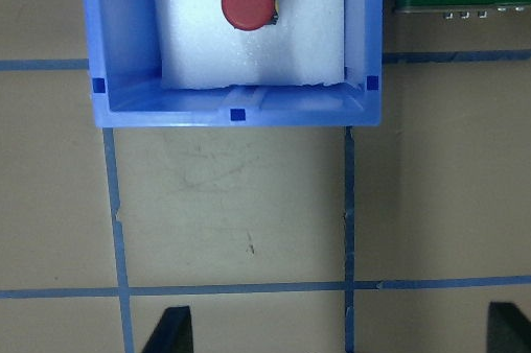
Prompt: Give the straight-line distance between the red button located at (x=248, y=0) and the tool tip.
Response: About 10.0 inches

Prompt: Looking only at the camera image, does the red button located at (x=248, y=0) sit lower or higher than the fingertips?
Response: Higher

